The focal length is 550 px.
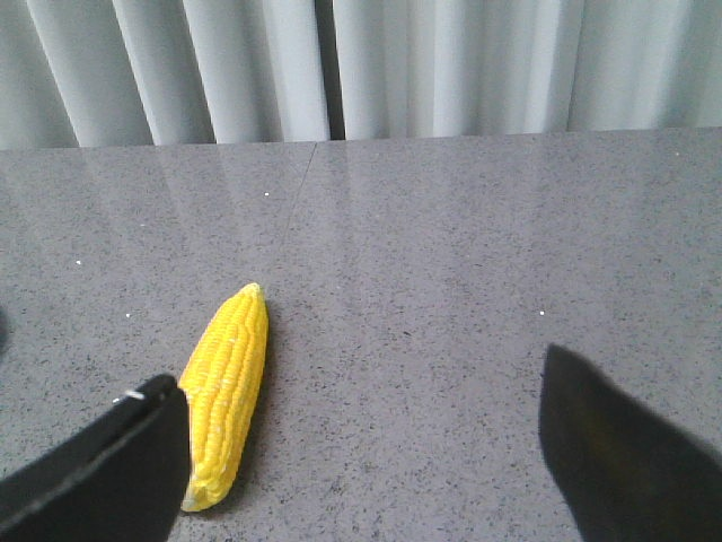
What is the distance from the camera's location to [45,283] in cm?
50.8

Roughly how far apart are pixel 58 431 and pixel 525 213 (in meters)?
0.432

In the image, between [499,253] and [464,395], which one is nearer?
[464,395]

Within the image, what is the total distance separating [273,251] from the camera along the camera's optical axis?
526mm

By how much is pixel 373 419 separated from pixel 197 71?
0.544 metres

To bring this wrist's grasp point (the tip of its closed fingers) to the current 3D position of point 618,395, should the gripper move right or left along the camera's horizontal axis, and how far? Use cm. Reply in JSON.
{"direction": "right", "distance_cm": 4.2}

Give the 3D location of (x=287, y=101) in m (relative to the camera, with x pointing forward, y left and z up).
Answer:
(0.712, 0.090, 0.200)

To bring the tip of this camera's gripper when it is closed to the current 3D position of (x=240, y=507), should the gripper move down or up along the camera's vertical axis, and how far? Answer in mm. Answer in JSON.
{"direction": "down", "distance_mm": 110}

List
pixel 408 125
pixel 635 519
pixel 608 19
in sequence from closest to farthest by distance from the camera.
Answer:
pixel 635 519
pixel 608 19
pixel 408 125

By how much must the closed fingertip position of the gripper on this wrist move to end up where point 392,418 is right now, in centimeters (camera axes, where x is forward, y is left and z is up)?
(24.3, -1.9, -7.2)

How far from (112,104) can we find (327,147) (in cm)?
29.6

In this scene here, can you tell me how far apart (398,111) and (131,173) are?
34.1 cm

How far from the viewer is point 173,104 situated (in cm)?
72.9

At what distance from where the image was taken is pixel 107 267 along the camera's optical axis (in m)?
0.524

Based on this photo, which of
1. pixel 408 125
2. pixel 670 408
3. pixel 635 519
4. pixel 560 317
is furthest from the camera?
pixel 408 125

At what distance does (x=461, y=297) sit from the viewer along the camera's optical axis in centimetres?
45.1

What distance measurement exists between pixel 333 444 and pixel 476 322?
148mm

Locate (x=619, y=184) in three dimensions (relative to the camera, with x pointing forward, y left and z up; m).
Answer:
(0.576, -0.270, 0.075)

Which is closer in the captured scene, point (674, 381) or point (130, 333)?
point (674, 381)

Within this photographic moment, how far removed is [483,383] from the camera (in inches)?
14.89

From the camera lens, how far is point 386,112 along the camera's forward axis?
28.17 inches

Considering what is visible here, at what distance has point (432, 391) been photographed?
37.5cm

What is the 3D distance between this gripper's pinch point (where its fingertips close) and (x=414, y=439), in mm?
245

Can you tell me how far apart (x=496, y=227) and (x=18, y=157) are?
24.96 inches

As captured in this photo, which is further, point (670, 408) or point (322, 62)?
point (322, 62)

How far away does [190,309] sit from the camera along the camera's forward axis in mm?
463

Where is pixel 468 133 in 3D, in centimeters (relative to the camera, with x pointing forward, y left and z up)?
(71.0, -14.2, 15.8)
